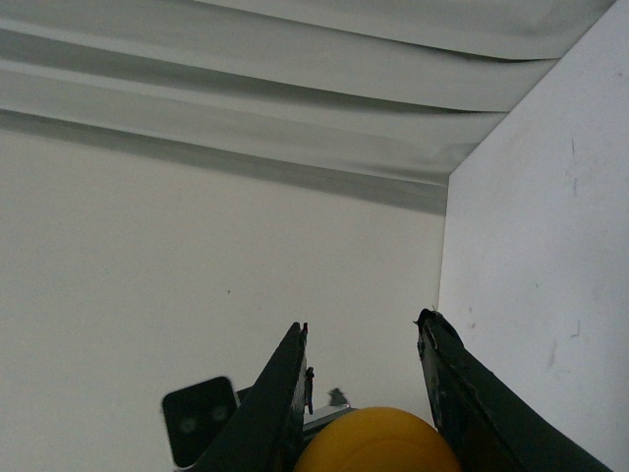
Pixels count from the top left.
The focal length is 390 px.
> Which is nearer to us in this shot, the spot at x=359, y=443 or the spot at x=124, y=29?
the spot at x=359, y=443
> I'm trying to figure out if the spot at x=110, y=51 or the spot at x=591, y=215 is closer to the camera. Which?
the spot at x=591, y=215
> depth from camera for the spot at x=262, y=386
No need to be exact.
7 centimetres
